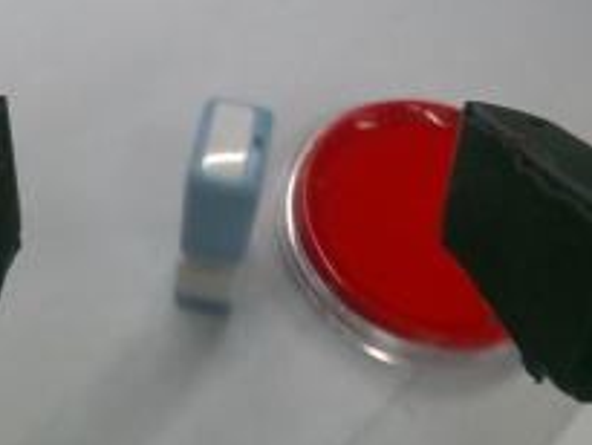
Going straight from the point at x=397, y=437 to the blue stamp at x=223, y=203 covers 7.1 centimeters.
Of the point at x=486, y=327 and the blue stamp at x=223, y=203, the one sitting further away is the point at x=486, y=327.
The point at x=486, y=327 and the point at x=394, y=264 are 2.6 centimeters apart.
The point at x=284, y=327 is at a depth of 16.5 centimeters.
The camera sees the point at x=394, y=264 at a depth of 16.7 centimeters.
